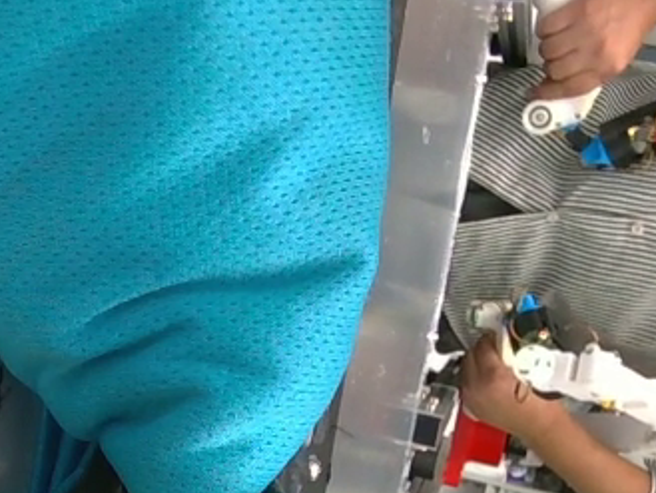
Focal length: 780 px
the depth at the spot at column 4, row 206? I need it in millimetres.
95 millimetres.
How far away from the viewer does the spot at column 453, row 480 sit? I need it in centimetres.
104.5 centimetres.
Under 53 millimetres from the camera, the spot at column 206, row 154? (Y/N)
N.
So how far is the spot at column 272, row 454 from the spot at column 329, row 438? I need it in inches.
11.1 inches.
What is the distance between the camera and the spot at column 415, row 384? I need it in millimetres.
731 millimetres.
